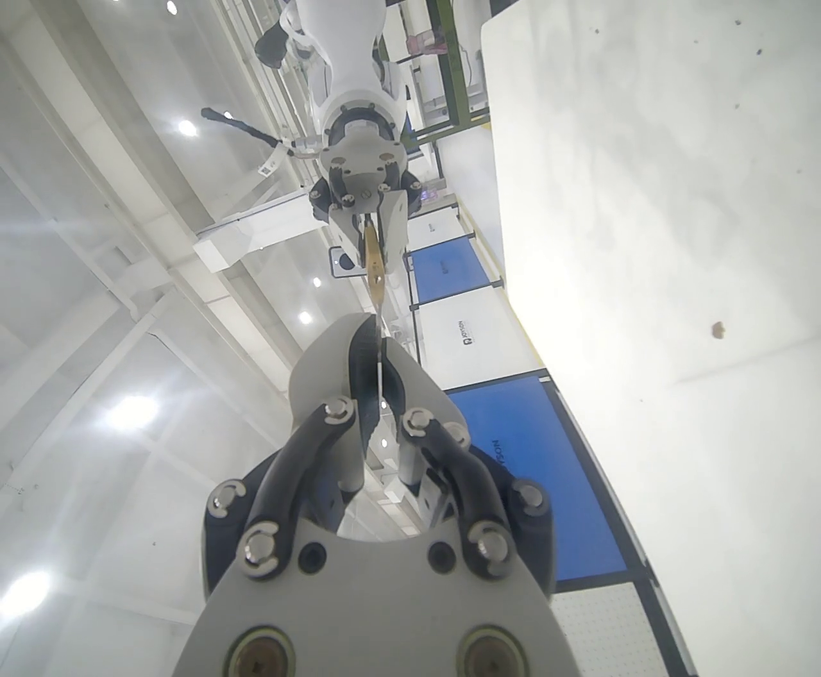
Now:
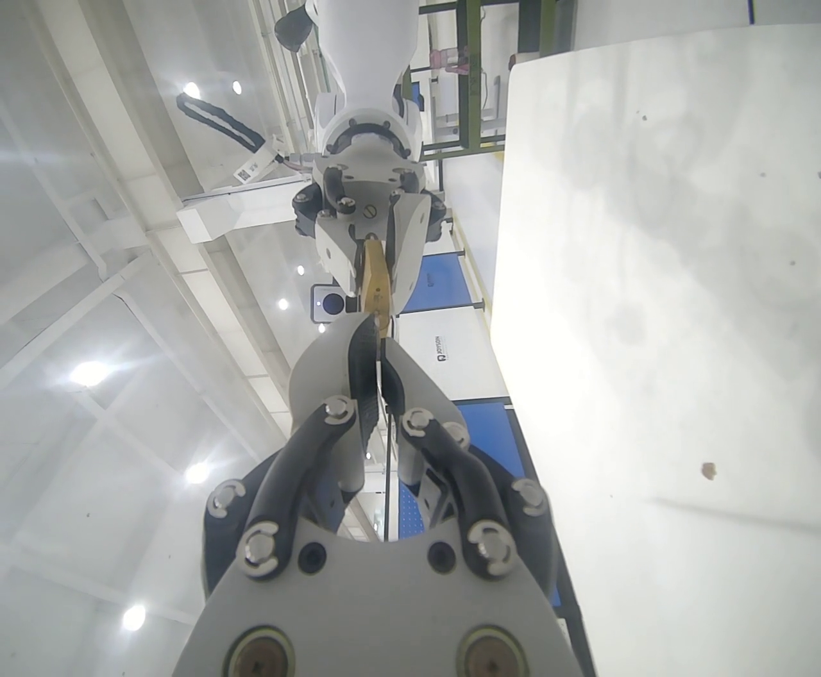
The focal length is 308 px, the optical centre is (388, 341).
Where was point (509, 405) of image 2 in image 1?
[545, 377]
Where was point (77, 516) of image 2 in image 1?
[145, 544]
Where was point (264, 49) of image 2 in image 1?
[248, 74]
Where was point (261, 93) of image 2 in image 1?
[252, 118]
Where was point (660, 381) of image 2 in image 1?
[665, 266]
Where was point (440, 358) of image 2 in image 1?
[466, 341]
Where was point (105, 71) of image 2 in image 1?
[104, 125]
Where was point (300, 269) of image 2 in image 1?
[316, 281]
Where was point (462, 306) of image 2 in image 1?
[481, 287]
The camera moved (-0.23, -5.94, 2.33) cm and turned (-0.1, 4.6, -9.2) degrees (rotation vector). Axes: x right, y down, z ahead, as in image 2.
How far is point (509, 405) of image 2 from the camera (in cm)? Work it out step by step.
Same point in image 1: (545, 377)
Lens distortion: small
Without the rotation = (545, 377) rotated by (0.1, -4.6, 9.2) degrees = (508, 397)
Disparity in y = 397 - 405 = -8 px, too small to triangulate
Depth ≈ 260.3 cm
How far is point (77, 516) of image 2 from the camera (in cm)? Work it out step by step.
Same point in image 1: (145, 544)
Lens distortion: too large to triangulate
Depth ≈ 246.3 cm
